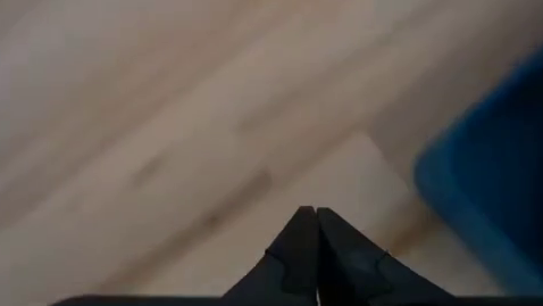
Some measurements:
Input: The spot at pixel (74, 216) — depth?
A: 41.9 cm
B: 19.6 cm
Output: B
Input: Give me the depth of the spot at pixel (525, 256).
A: 17.2 cm
B: 56.2 cm
C: 31.1 cm
D: 101.8 cm
Output: A
Input: How far away from the viewer does the spot at pixel (105, 175) sit?
A: 12.7 cm
B: 19.7 cm
Output: B
Input: From the camera's point of view, is the spot at pixel (15, 206) or the spot at pixel (297, 278) farther away?
A: the spot at pixel (297, 278)
B: the spot at pixel (15, 206)
Output: B
Input: Distance of the spot at pixel (110, 279) from the lens?
A: 9.2 cm
B: 39.9 cm
C: 19.1 cm
Output: C
Input: Camera-to-spot at pixel (318, 36) range?
A: 19.6 cm
B: 29.0 cm
C: 63.4 cm
D: 42.8 cm
Output: A
Input: Not the pixel distance, the real one: how far is the spot at pixel (105, 175) from the spot at pixel (318, 36)?
A: 13.5 cm
B: 9.1 cm
Output: A
